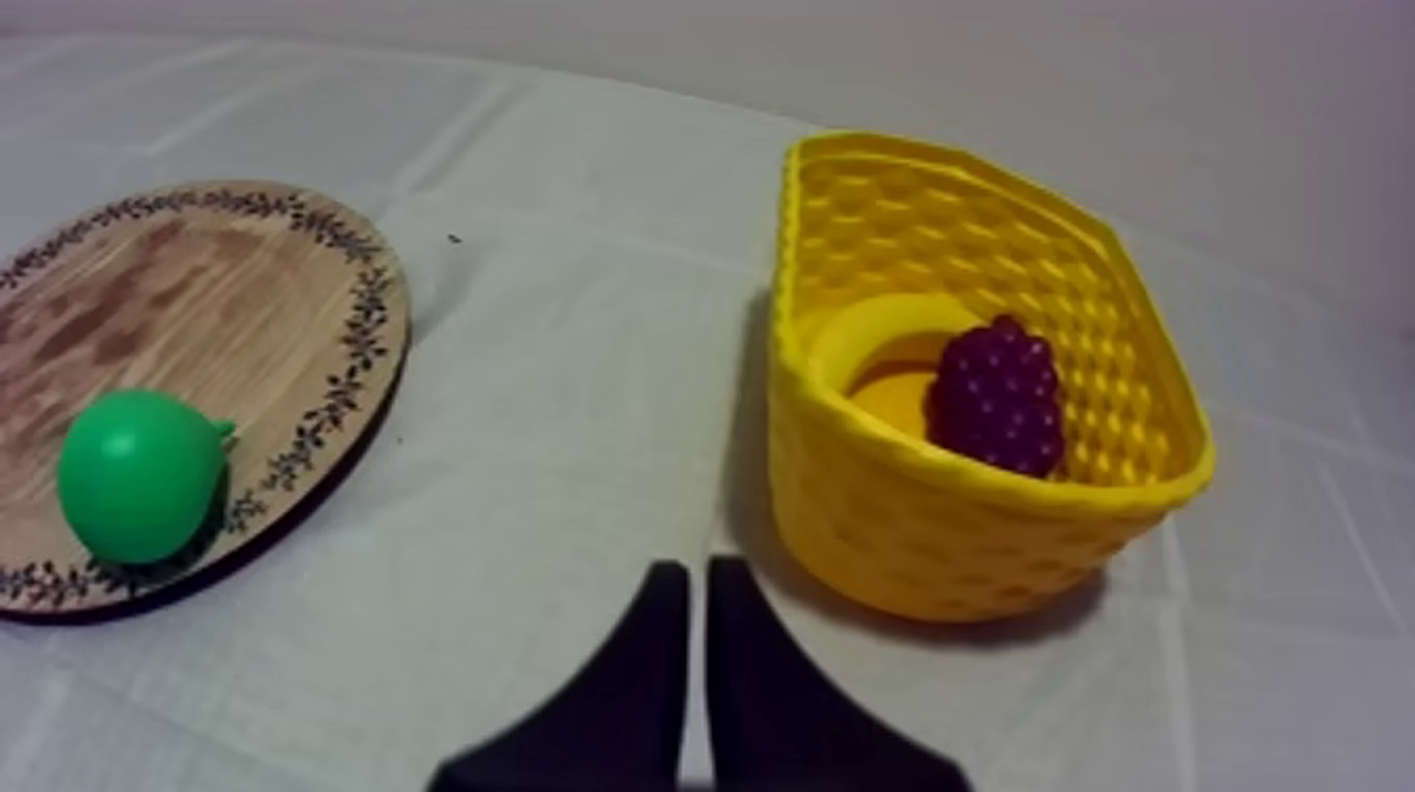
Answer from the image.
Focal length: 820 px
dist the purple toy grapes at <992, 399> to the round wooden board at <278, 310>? 0.345 m.
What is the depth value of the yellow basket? 0.259 m.
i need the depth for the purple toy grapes 0.355 m.
